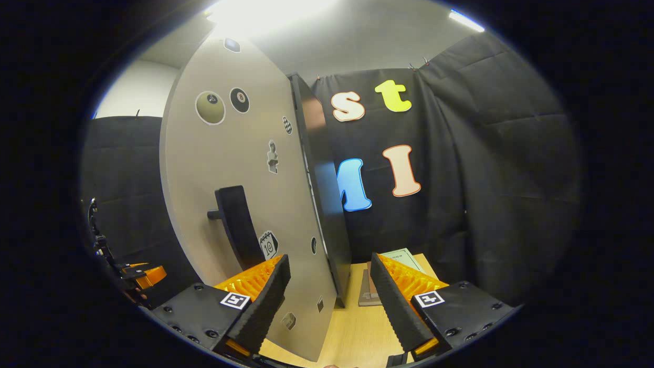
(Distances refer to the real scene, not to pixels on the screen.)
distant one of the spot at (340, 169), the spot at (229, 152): the spot at (340, 169)
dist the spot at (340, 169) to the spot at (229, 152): 722 mm
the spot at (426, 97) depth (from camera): 777 mm
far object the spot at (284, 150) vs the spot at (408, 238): the spot at (408, 238)
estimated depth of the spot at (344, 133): 874 mm
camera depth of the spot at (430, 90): 749 mm
